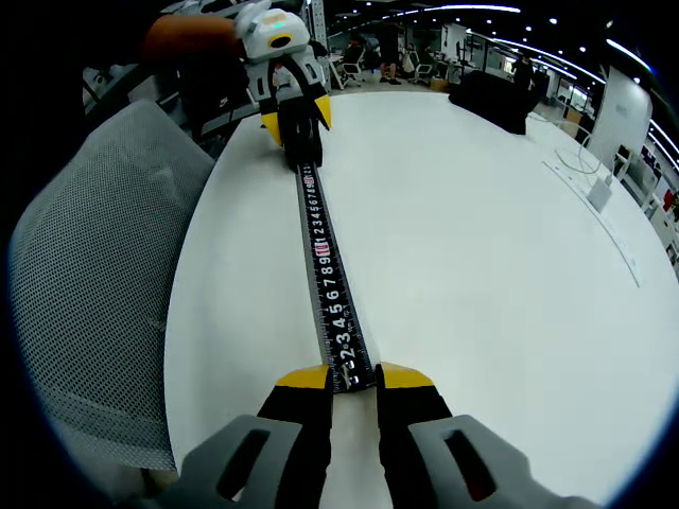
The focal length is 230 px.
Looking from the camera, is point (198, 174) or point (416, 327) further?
point (198, 174)

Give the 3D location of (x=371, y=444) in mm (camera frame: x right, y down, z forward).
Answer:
(14, 106, 97)

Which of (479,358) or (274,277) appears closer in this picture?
(479,358)

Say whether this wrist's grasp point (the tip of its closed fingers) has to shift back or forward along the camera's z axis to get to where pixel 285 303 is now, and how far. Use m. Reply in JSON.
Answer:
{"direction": "forward", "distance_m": 0.031}

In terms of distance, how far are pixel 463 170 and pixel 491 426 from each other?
0.275 metres

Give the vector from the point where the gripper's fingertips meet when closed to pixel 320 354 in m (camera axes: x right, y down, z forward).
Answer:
(-0.021, -0.002, 0.008)

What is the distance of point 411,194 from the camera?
21.7cm

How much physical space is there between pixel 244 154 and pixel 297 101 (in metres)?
0.156

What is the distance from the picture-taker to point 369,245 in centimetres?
18.2

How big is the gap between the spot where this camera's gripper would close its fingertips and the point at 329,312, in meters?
0.036

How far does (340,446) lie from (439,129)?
1.447ft

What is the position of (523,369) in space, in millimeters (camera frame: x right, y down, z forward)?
(124, 77, 108)

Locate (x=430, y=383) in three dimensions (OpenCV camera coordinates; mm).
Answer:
(36, 54, 83)

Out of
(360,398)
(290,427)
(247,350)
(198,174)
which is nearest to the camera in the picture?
(290,427)

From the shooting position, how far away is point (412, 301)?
5.90 inches

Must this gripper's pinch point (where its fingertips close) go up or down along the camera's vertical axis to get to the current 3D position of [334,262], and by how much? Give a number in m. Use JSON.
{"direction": "up", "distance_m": 0.060}

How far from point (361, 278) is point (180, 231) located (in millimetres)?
248

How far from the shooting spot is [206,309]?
0.156m

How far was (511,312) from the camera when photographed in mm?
135

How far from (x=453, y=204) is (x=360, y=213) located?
0.097 m

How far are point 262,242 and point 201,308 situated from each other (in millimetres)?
81

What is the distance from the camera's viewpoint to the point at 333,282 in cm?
15.3

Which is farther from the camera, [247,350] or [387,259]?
[387,259]

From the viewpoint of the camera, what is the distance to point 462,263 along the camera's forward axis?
164mm

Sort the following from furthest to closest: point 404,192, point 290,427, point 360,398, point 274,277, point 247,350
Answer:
point 404,192 > point 274,277 > point 247,350 > point 360,398 > point 290,427

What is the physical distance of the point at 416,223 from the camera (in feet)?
0.632

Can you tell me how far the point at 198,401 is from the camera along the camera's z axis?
0.111m
